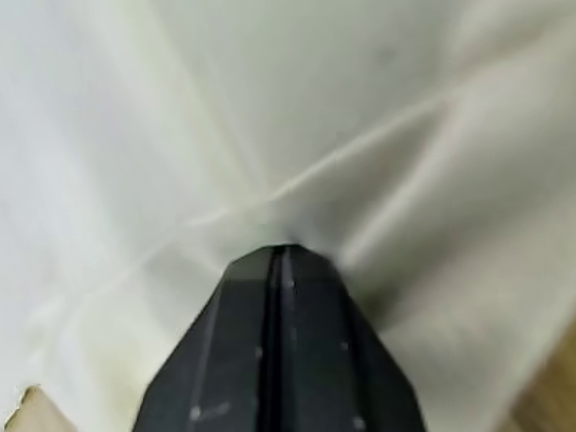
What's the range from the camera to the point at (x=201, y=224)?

9.9 cm.

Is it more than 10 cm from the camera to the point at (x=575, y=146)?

No.

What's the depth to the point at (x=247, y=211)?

9.2 cm.

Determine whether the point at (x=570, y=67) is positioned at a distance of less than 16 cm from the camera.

Yes.

